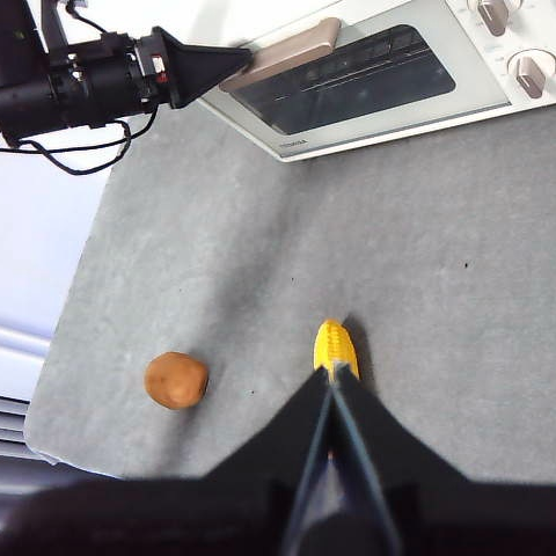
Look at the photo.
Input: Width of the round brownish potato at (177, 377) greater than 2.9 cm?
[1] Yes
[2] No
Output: 1
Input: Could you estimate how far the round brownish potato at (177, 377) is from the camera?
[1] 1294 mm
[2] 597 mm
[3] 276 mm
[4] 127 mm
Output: 2
